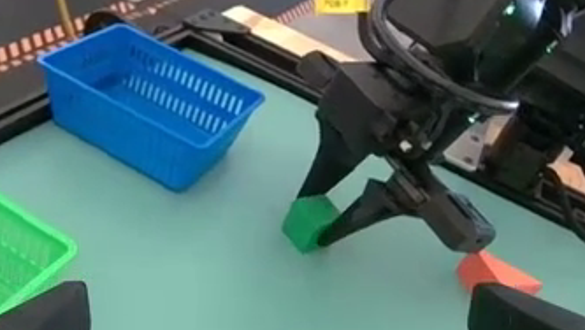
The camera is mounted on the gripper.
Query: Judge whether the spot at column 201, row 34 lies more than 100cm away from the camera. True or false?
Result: false
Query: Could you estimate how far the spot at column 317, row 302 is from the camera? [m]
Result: I'd estimate 0.400m.
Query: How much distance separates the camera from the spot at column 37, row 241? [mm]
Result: 300mm, roughly.
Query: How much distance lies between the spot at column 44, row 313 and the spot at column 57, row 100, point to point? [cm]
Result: Straight line: 39.0cm.
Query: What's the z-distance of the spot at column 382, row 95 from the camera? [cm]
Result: That's 35.4cm.
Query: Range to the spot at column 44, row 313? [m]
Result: Approximately 0.084m.
